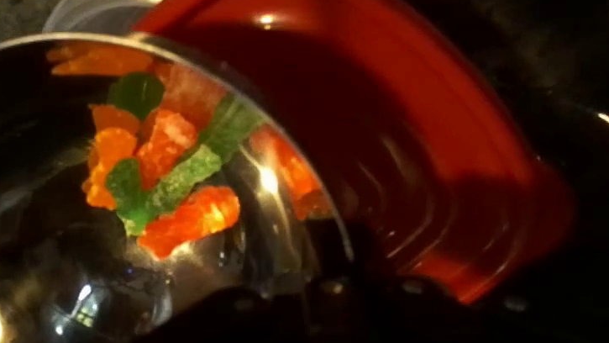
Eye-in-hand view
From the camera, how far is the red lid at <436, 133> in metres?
0.199 m

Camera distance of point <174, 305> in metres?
0.200 m

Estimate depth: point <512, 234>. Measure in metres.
0.214 m

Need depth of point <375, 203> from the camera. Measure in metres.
0.213 m

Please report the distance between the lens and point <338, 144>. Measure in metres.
0.204 m

